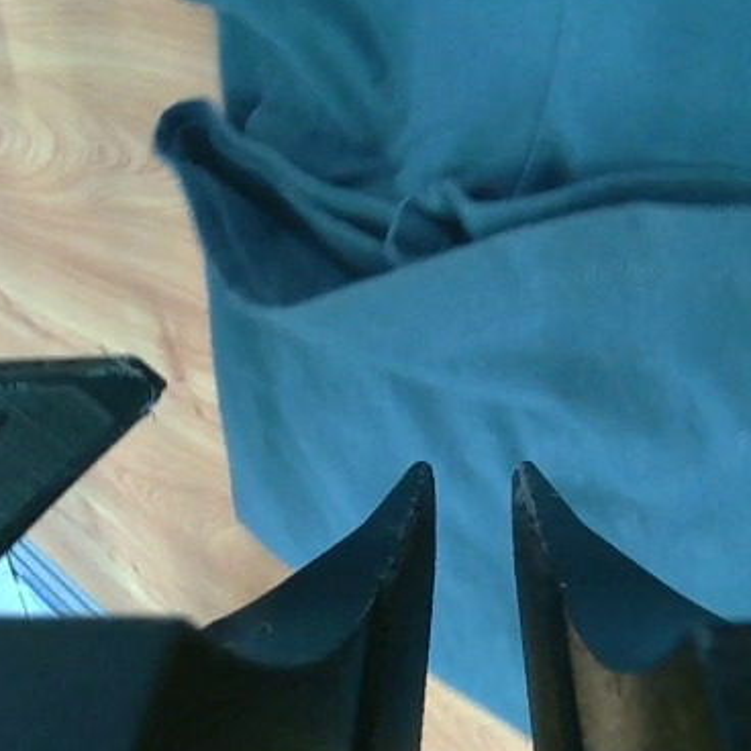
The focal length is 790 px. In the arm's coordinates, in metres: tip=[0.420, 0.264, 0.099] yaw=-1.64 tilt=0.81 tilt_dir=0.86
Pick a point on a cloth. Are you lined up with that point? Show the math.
Cloth: at (545, 174)
Where the gripper would land if it went straight down: (625, 390)
Gap right in the picture ≈ -0.031 m
Gap up in the picture ≈ 0.046 m
Picture right, in the arm's axes = (cos(yaw), sin(yaw)) = (cos(-1.64), sin(-1.64)) = (-0.069, -0.998)
Picture up, in the arm's axes = (-sin(yaw), cos(yaw)) = (0.998, -0.069)
Move = gap right × picture right + gap up × picture up = -0.031 × (-0.069, -0.998) + 0.046 × (0.998, -0.069) = (0.048, 0.028) m
New position = tip + move = (0.420, 0.264) + (0.048, 0.028) = (0.468, 0.292) m
Length of the move = √(0.048² + 0.028²) = 0.056 m
Lined up (within 0.02 m)? 0.056 ≥ 0.02, so no
